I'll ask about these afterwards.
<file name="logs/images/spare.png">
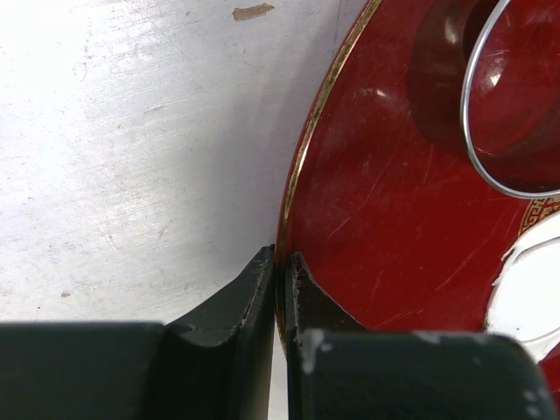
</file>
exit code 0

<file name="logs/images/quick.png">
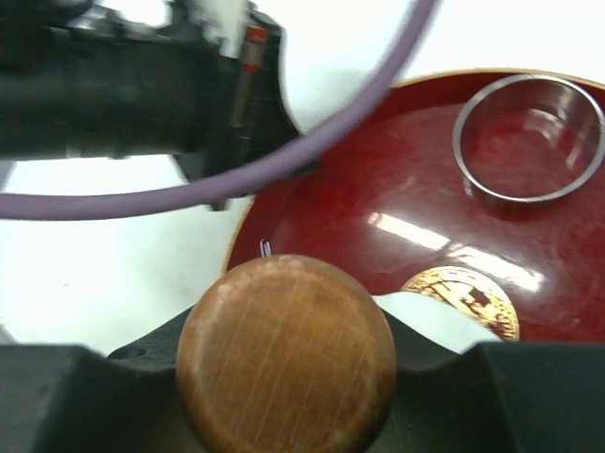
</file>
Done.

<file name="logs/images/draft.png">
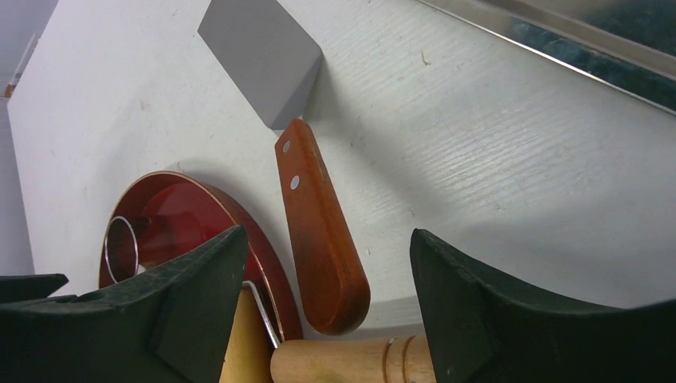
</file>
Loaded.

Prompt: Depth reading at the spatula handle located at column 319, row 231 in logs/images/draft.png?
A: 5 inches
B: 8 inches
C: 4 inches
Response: A: 5 inches

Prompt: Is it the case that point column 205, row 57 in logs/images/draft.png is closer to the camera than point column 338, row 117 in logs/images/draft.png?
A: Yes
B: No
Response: B: No

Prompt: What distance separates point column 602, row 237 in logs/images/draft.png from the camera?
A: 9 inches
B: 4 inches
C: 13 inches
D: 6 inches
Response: D: 6 inches

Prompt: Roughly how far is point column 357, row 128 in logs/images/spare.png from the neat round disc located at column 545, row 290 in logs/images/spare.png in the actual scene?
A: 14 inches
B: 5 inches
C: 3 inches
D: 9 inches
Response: B: 5 inches

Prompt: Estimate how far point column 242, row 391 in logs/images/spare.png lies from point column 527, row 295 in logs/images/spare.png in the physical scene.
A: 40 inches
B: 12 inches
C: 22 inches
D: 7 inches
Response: D: 7 inches

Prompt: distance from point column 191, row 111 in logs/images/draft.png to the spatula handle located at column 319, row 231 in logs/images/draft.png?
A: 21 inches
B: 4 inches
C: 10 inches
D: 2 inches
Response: C: 10 inches

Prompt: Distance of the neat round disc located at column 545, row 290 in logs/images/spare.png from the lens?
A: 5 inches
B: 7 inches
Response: B: 7 inches

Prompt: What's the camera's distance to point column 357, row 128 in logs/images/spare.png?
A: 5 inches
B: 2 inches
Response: A: 5 inches

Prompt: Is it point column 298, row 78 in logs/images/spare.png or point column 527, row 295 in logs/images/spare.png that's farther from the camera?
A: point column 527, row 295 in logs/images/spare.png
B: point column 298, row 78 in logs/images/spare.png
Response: A: point column 527, row 295 in logs/images/spare.png

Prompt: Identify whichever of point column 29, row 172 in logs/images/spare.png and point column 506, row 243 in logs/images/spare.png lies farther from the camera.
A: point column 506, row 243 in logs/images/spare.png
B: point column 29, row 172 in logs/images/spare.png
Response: A: point column 506, row 243 in logs/images/spare.png

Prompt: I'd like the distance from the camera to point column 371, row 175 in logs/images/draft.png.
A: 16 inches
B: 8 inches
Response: B: 8 inches

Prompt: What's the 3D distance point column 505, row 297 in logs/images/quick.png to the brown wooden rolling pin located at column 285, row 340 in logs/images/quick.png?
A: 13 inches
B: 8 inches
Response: B: 8 inches

